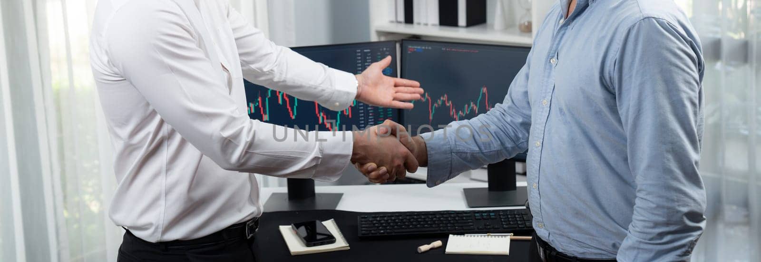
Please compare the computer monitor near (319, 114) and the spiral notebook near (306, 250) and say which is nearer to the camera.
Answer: the spiral notebook
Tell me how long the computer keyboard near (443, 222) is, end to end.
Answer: 0.40 meters
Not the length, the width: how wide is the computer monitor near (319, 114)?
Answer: 0.49 meters
